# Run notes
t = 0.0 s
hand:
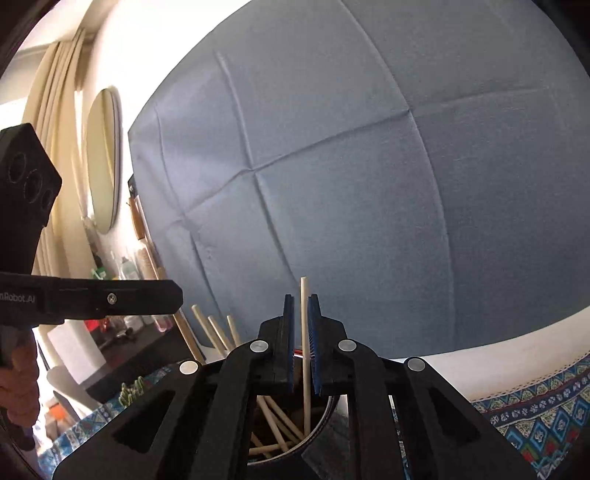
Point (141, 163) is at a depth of 43 centimeters.
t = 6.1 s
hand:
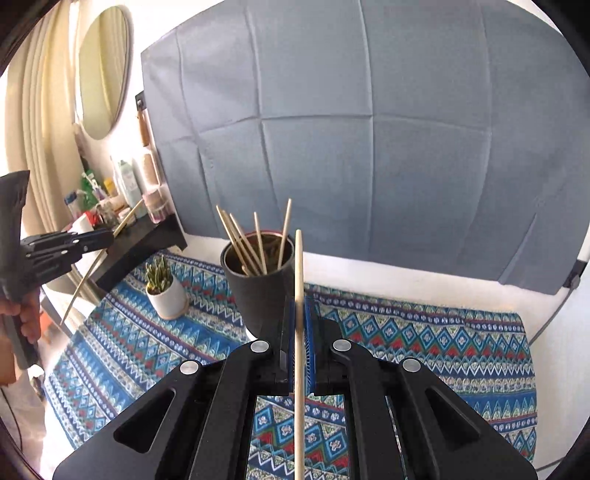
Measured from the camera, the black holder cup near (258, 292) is 28 centimeters away.
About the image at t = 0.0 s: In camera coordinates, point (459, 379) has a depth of 21 centimeters.
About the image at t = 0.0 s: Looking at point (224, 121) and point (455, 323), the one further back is point (224, 121).
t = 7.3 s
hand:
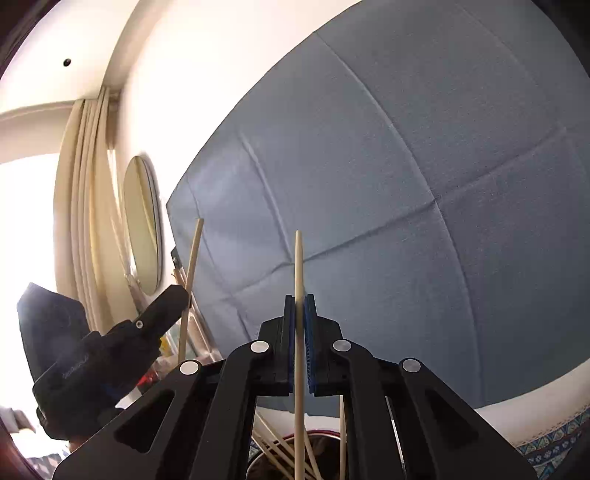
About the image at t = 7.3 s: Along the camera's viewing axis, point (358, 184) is 25 centimeters out.
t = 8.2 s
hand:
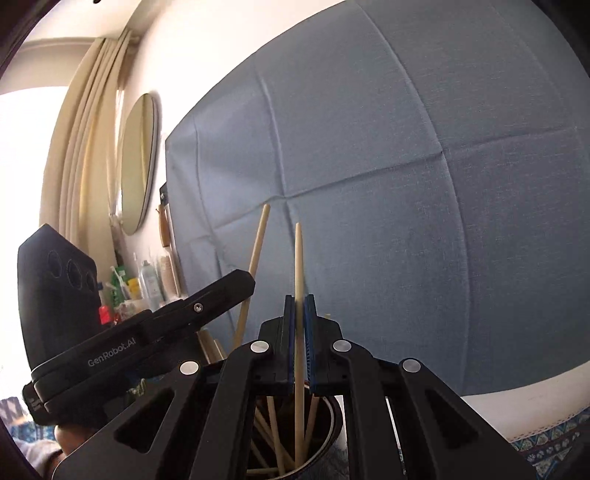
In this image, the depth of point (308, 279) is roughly 30 centimeters.
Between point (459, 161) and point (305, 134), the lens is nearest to point (459, 161).
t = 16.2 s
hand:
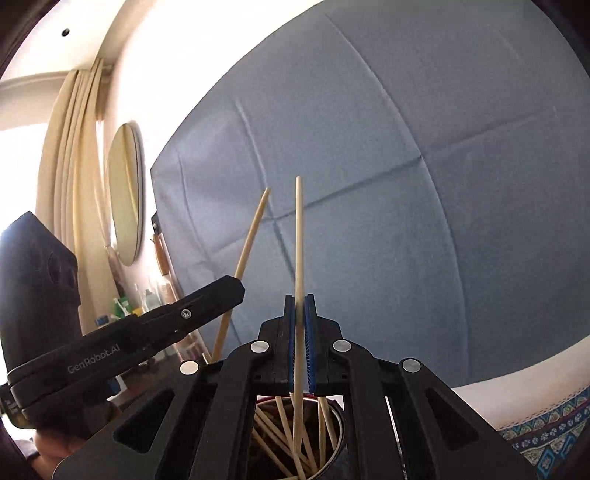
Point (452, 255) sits 20 centimeters from the camera.
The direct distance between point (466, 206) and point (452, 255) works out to 5 centimeters.
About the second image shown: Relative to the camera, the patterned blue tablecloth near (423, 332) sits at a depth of 33 centimeters.
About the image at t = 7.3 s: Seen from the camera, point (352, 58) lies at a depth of 21 centimeters.
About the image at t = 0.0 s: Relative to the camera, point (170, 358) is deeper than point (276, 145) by 20 centimeters.
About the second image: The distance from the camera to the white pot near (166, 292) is 37 centimeters.
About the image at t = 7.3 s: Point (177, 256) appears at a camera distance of 59 centimeters.
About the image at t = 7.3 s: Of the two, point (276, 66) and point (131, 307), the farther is point (131, 307).
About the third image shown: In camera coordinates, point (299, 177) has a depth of 30 centimeters.
